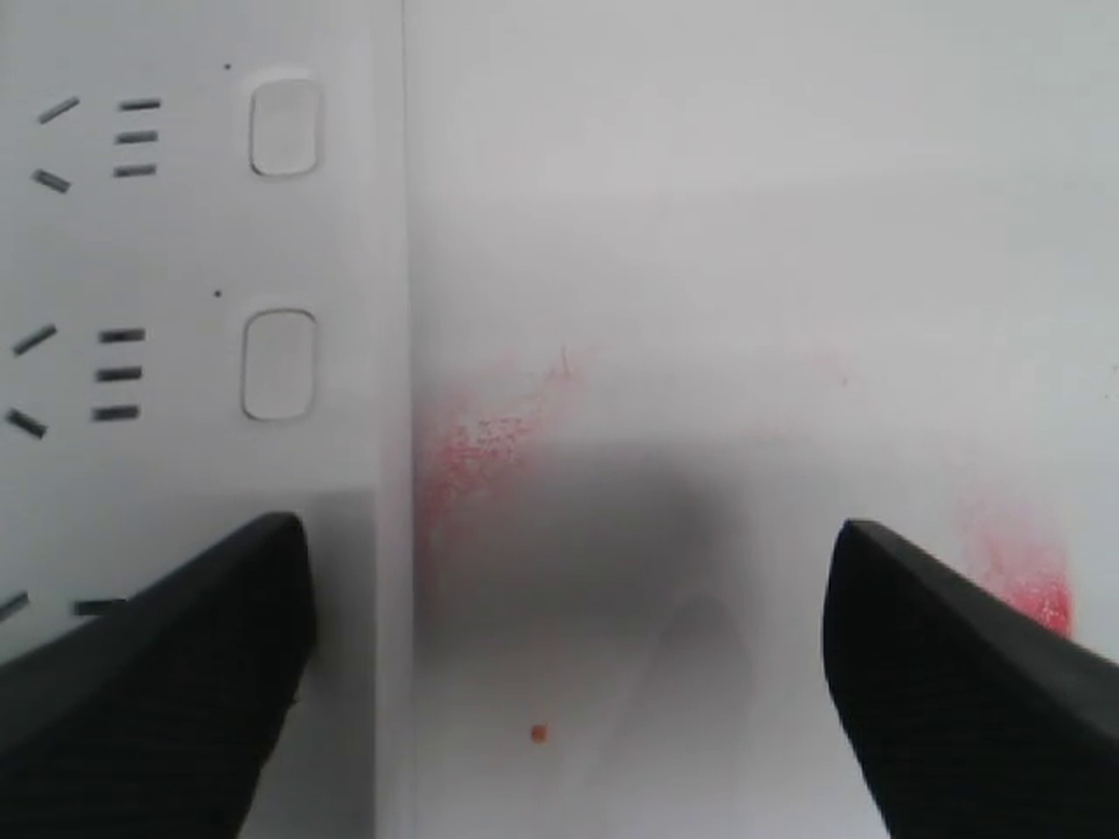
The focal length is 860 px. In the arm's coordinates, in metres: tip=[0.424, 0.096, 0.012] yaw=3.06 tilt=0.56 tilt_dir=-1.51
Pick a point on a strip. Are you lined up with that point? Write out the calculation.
Strip: pixel (194, 261)
Spot straight below the gripper: (578, 611)
Error right in the image ≈ -0.062 m
Error up in the image ≈ 0.055 m
Image right, in the arm's axes = (cos(yaw), sin(yaw)) = (cos(3.06), sin(3.06)) = (-0.997, 0.082)
Image up, in the arm's axes = (-sin(yaw), cos(yaw)) = (-0.082, -0.997)
Move = error right × image right + error up × image up = -0.062 × (-0.997, 0.082) + 0.055 × (-0.082, -0.997) = (0.057, -0.060) m
New position = tip + move = (0.424, 0.096) + (0.057, -0.060) = (0.481, 0.036) m
Distance to move = √(0.057² + (-0.060)²) = 0.083 m
Lined up (within 0.02 m)? 0.083 ≥ 0.02, so no
